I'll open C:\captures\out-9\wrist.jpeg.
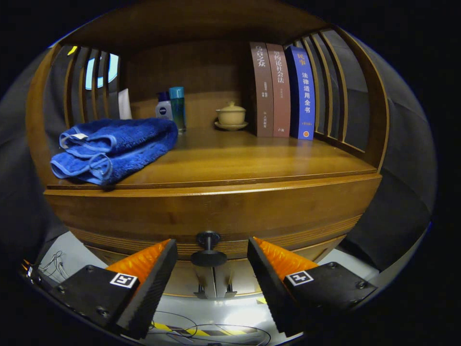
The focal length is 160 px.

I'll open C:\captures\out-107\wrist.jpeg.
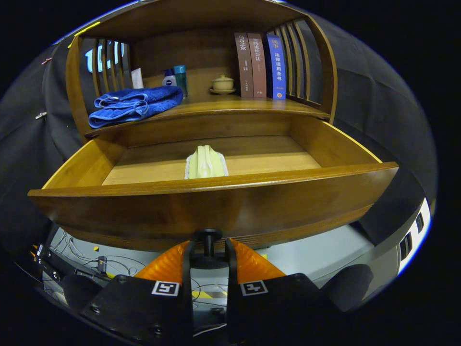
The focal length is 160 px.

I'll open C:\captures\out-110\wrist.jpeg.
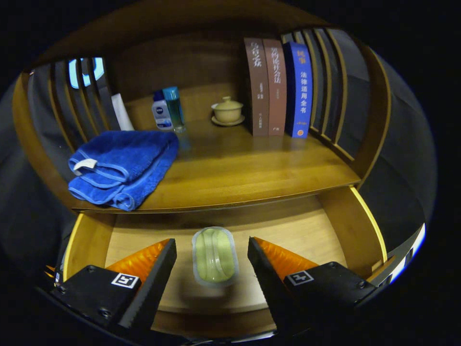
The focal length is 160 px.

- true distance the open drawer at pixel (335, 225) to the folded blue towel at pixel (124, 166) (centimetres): 40
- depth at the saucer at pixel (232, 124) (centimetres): 37
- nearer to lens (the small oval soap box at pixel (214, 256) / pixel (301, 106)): small oval soap box at pixel (214, 256)
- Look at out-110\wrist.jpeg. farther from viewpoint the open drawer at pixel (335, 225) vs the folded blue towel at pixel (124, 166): open drawer
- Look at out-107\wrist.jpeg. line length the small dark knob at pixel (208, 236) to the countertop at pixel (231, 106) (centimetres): 25
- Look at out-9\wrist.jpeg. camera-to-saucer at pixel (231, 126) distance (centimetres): 37
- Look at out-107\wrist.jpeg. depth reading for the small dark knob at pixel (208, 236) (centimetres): 12
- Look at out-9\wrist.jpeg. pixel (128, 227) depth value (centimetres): 14
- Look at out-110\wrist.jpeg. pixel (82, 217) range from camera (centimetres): 18
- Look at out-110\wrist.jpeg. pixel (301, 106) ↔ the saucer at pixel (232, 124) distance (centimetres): 17
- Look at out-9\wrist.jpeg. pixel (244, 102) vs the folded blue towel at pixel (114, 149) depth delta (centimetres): 29
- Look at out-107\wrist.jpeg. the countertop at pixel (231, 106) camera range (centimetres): 27
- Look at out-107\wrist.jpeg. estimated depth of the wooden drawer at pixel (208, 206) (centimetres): 11
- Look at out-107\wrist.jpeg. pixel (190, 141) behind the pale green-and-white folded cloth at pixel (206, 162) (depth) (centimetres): 16
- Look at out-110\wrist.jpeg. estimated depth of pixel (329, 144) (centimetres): 29
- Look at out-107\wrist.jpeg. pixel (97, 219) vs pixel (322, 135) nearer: pixel (97, 219)
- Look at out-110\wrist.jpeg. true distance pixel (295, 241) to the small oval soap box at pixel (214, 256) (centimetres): 15
